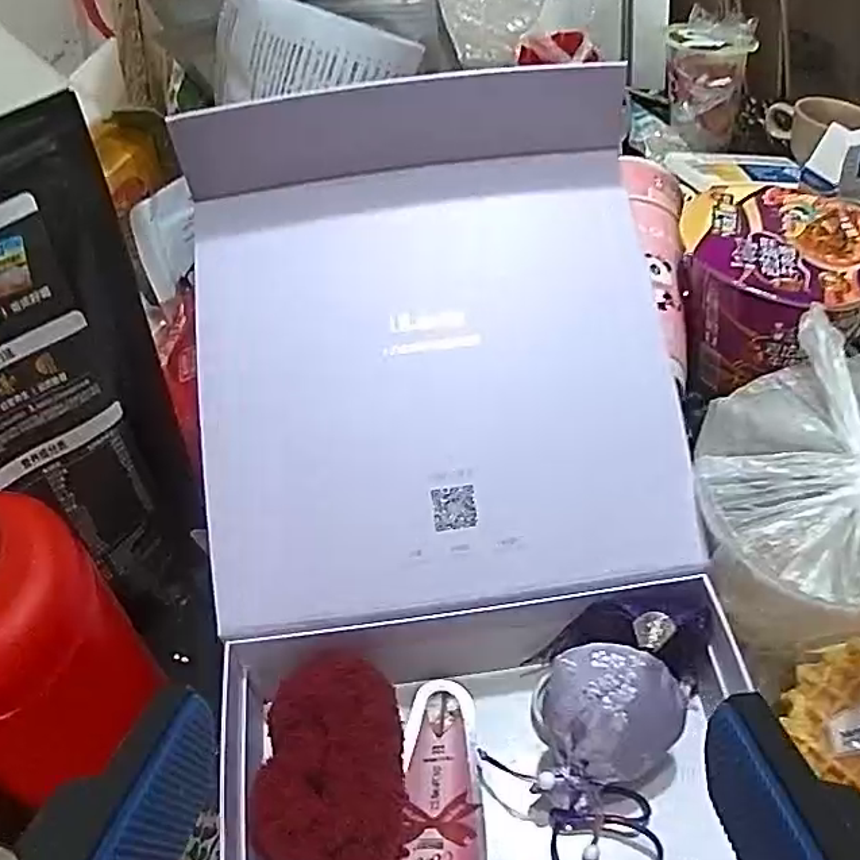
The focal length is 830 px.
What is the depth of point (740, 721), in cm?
10.4
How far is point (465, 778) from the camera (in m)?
0.353
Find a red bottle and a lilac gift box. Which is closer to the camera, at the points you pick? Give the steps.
Red bottle: at (31, 677), depth ≈ 26.0 cm
Lilac gift box: at (443, 439), depth ≈ 37.0 cm
Depths: 26.0 < 37.0
Closer to the camera: red bottle
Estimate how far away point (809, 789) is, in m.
0.088
